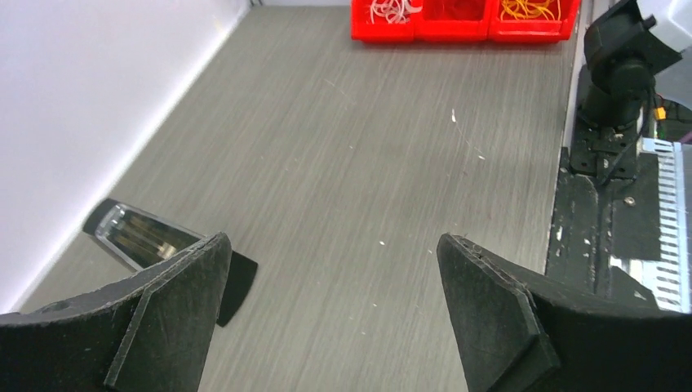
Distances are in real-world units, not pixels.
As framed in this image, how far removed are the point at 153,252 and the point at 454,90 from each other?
487 mm

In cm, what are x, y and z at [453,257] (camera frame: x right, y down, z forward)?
(3.9, 2.2, 12.9)

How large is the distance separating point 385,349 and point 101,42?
677mm

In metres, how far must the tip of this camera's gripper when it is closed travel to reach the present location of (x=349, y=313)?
0.30

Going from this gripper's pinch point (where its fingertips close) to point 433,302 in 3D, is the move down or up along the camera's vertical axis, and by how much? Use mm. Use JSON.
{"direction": "down", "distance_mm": 104}

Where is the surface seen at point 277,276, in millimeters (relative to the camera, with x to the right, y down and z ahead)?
(-91, 106, 472)

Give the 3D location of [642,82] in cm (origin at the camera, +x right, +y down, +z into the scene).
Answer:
(32.3, -12.4, 37.9)

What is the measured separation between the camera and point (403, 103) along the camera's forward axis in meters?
0.58

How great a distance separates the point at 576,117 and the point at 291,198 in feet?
1.38

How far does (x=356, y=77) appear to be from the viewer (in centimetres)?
64.0

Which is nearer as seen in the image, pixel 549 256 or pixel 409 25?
pixel 549 256

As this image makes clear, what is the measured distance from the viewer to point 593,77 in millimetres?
406

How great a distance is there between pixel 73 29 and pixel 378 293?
2.079 ft

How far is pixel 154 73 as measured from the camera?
70.6cm

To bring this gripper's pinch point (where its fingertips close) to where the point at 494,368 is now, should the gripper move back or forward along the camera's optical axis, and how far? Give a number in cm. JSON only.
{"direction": "back", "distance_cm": 5.2}

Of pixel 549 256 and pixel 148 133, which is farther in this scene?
pixel 148 133

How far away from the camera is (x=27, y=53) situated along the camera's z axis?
52.1cm

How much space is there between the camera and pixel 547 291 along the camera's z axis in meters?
0.08

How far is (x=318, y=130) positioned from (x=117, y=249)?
1.161ft

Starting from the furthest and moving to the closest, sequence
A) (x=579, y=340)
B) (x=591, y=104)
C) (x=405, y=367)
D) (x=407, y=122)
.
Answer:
(x=407, y=122) > (x=591, y=104) > (x=405, y=367) > (x=579, y=340)

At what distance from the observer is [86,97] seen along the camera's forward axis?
1.973ft

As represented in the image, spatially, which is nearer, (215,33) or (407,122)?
(407,122)

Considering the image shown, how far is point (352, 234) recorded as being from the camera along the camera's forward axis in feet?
1.57

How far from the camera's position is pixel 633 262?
0.38m

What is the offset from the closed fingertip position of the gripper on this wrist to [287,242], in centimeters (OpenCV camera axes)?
(-7.9, 4.5, 34.6)

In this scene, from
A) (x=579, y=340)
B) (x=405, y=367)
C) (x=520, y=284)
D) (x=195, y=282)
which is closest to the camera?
(x=579, y=340)

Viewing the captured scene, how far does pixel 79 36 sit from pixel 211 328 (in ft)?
2.21
